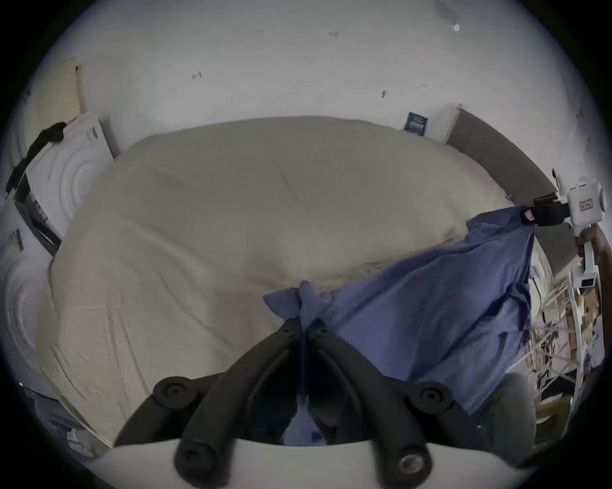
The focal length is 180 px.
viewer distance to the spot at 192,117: 65.6cm
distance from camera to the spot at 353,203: 35.3cm
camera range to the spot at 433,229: 34.0cm
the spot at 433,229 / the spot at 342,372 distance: 39.9cm
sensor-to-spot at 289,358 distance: 8.0cm
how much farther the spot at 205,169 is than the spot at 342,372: 32.9cm
